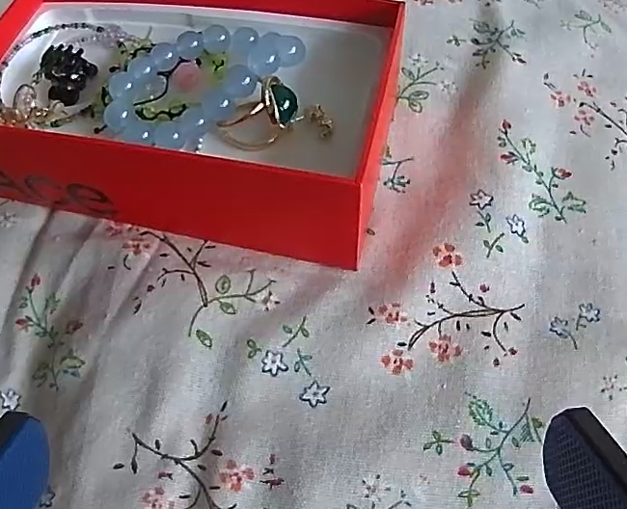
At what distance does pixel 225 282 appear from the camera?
0.726 ft

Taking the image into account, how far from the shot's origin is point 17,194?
0.24m

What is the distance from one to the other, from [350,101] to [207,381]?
11.4cm

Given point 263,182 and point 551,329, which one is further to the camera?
point 551,329

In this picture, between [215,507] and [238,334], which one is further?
[238,334]

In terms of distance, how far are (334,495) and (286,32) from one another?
0.586 feet

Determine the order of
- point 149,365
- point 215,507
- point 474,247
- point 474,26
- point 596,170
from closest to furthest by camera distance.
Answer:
1. point 215,507
2. point 149,365
3. point 474,247
4. point 596,170
5. point 474,26

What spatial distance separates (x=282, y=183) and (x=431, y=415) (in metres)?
0.10

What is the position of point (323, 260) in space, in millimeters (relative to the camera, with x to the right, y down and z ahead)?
(4, 2, 225)

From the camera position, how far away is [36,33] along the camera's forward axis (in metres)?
0.24

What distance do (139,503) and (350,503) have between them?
71mm

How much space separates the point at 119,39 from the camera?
0.798ft

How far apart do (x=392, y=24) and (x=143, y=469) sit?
0.633 feet

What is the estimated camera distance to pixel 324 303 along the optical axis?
21.9 centimetres

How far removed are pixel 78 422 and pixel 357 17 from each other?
0.622 ft

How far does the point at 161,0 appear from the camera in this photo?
24.2 centimetres

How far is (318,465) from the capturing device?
0.629ft

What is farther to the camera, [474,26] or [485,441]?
[474,26]

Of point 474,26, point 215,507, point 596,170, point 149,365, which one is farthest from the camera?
point 474,26

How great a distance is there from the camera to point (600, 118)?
0.27 meters

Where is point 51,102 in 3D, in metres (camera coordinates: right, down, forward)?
(-0.111, -0.064, 0.229)

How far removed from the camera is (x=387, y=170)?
25.4cm

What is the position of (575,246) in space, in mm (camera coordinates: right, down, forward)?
(109, -3, 232)
